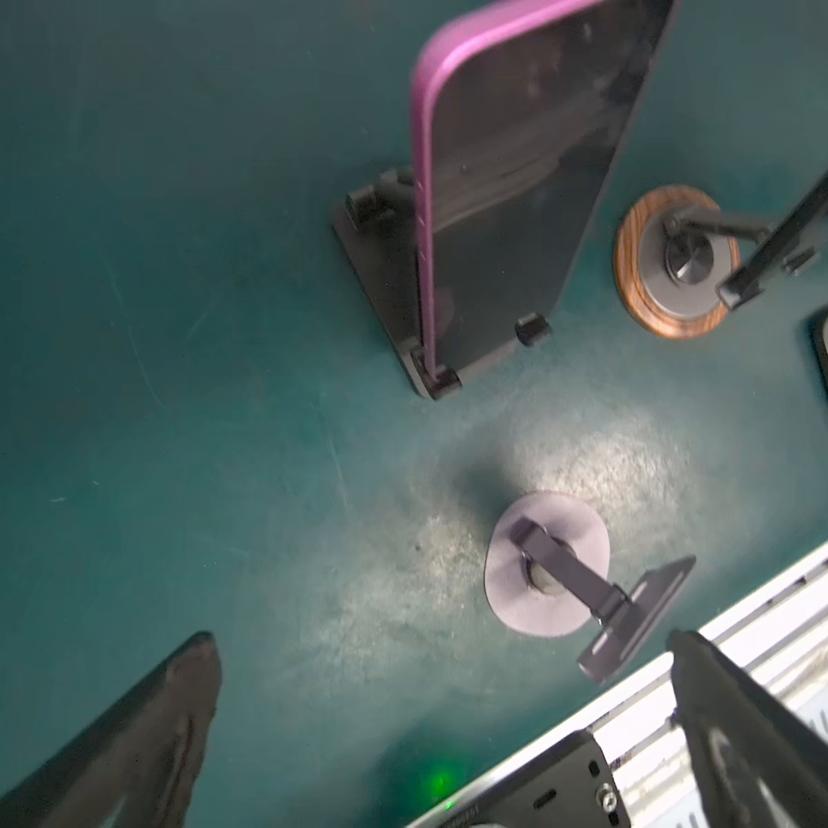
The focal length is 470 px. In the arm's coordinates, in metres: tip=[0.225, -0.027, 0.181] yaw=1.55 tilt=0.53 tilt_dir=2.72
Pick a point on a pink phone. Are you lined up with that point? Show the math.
Pink phone: pixel (528, 79)
Where the gripper would land: (371, 500)
Error right in the picture: about 0.023 m
Error up in the picture: about 0.119 m
Picture right, in the arm's axes = (cos(yaw), sin(yaw)) = (cos(1.55), sin(1.55)) = (0.021, 1.000)
Picture up, in the arm's axes = (-sin(yaw), cos(yaw)) = (-1.000, 0.021)
Move = error right * picture right + error up * picture up = 0.023 * (0.021, 1.000) + 0.119 * (-1.000, 0.021) = (-0.119, 0.025) m
New position = tip + move = (0.225, -0.027) + (-0.119, 0.025) = (0.106, -0.002) m
Distance to move = sqrt((-0.119)^2 + 0.025^2) = 0.122 m
Lined up (within 0.02 m)? 0.122 >= 0.02, so no
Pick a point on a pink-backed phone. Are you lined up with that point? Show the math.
Pink-backed phone: pixel (464, 36)
Where the gripper would land: (371, 500)
Error right in the picture: about 0.005 m
Error up in the picture: about 0.119 m
Picture right, in the arm's axes = (cos(yaw), sin(yaw)) = (cos(1.55), sin(1.55)) = (0.021, 1.000)
Picture up, in the arm's axes = (-sin(yaw), cos(yaw)) = (-1.000, 0.021)
Move = error right * picture right + error up * picture up = 0.005 * (0.021, 1.000) + 0.119 * (-1.000, 0.021) = (-0.119, 0.007) m
New position = tip + move = (0.225, -0.027) + (-0.119, 0.007) = (0.106, -0.020) m
Distance to move = sqrt((-0.119)^2 + 0.007^2) = 0.119 m
Lined up (within 0.02 m)? 0.119 >= 0.02, so no
